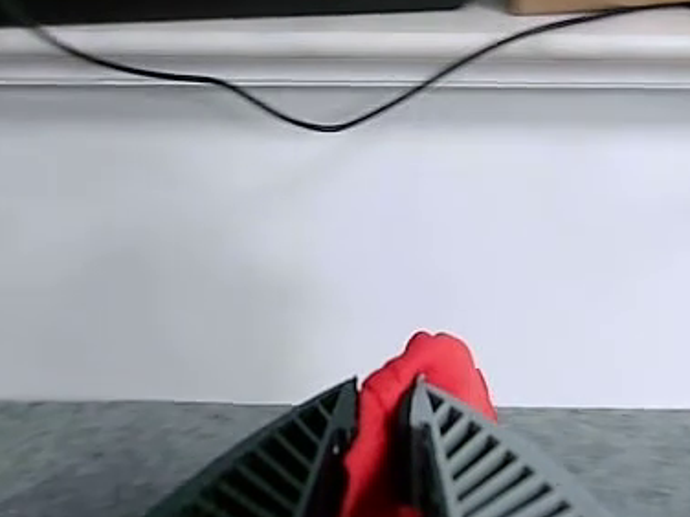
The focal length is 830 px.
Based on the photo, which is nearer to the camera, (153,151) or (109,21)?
(109,21)

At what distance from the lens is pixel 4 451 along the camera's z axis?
530 mm

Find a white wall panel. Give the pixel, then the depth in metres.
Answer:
(410,242), 0.465 metres

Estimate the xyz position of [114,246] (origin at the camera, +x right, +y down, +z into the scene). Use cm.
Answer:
(-13.1, -0.7, 48.6)

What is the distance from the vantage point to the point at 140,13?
1.247ft

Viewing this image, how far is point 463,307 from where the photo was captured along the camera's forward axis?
0.49 m

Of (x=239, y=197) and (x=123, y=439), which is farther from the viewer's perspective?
(x=123, y=439)

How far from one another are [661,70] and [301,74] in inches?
6.48

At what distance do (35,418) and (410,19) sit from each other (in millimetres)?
355

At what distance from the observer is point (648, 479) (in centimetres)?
47.6

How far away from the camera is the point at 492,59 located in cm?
37.3

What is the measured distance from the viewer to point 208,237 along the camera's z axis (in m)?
0.48

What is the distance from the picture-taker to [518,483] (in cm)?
10.1

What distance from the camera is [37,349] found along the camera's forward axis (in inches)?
21.30

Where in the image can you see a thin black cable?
(331, 127)

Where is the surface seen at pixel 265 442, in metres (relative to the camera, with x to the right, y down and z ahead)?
(-0.011, 0.026, 0.119)

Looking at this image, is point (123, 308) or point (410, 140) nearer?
point (410, 140)

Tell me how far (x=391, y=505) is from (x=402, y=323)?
0.36 metres

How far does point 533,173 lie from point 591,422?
0.593ft
